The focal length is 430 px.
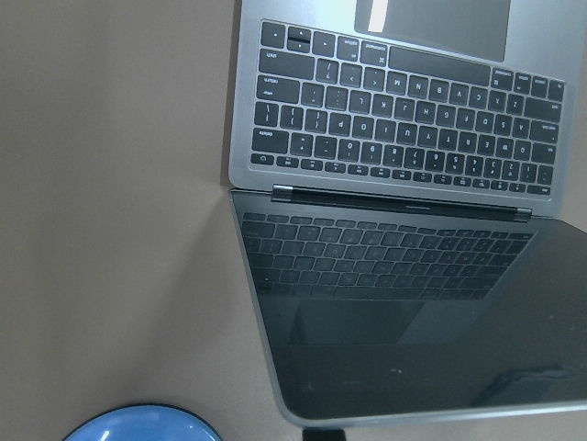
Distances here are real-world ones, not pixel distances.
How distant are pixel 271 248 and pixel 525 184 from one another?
0.266 metres

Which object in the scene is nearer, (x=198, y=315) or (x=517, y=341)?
(x=517, y=341)

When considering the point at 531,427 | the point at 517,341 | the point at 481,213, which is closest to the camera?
the point at 517,341

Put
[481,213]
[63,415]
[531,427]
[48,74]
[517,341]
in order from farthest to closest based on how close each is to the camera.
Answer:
[531,427]
[481,213]
[63,415]
[48,74]
[517,341]

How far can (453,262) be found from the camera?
0.826 feet

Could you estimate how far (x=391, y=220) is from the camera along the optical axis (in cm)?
30.4

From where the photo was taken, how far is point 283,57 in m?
0.311

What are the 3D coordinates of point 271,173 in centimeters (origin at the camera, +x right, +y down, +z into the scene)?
(-1.6, -3.7, 31.7)

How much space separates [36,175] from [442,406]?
0.912 feet

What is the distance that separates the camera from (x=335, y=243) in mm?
252

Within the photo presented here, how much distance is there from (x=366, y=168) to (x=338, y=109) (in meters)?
0.050

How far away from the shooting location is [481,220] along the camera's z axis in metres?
0.340

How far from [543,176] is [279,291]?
307 mm

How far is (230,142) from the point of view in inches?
12.31

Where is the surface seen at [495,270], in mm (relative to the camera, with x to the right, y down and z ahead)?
(118, 28, 250)

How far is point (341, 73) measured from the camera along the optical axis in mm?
322

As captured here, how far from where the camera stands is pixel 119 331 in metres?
0.308

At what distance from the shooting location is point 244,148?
0.310 m

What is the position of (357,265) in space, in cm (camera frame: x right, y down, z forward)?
(3.4, 2.3, 22.8)

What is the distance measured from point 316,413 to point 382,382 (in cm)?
3.0

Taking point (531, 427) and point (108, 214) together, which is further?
point (531, 427)

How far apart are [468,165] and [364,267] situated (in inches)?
7.34
